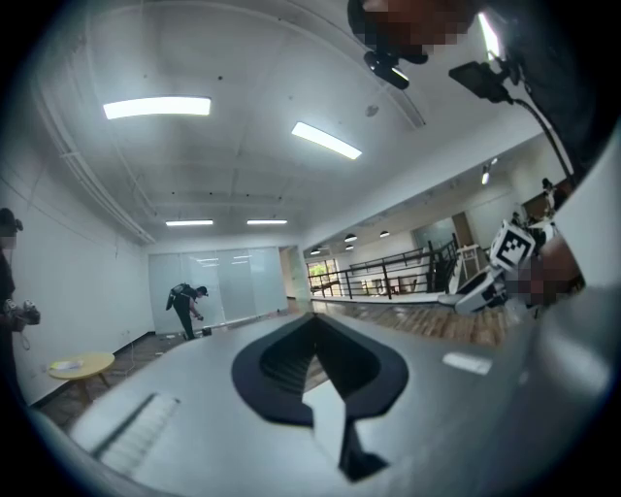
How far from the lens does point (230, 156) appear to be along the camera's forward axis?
7.490ft

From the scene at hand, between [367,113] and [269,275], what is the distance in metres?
4.39

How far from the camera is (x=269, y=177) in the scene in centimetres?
316.7

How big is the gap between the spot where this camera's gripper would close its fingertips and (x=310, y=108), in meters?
2.66

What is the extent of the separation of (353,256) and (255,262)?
3247 mm

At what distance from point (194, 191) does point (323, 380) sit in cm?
416.7

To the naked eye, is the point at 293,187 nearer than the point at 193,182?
No

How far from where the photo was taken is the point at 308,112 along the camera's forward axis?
1.80 metres

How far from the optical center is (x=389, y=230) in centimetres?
446.6

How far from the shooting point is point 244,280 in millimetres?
3959

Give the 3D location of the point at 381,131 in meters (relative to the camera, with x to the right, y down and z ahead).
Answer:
(1.394, -2.221, 2.294)

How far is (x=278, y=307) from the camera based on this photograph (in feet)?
14.03

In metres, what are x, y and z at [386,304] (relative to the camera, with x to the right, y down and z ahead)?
(1.622, 1.266, 2.809)

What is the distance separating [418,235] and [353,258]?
2.53 metres

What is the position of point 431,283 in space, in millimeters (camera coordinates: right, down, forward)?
(2508, 811, 2506)

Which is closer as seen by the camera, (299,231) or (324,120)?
(324,120)

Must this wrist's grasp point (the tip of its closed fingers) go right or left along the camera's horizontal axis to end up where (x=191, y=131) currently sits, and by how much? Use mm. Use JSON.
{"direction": "left", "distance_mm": 1790}

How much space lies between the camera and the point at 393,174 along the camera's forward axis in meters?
2.47

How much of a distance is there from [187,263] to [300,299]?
3756mm

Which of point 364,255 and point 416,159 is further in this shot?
point 364,255

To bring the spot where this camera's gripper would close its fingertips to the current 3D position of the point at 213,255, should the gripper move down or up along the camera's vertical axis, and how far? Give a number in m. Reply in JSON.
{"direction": "down", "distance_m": 0.248}

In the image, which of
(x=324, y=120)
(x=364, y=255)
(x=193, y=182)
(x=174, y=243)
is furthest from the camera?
(x=364, y=255)

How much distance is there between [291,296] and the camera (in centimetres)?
559.0

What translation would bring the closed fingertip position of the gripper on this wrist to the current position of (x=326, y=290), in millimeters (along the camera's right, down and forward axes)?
(556, 1555, 4904)

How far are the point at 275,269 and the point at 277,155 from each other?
10.560 ft

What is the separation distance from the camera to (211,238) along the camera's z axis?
146.32 inches

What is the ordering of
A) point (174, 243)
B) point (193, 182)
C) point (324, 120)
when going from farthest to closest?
point (174, 243) → point (193, 182) → point (324, 120)
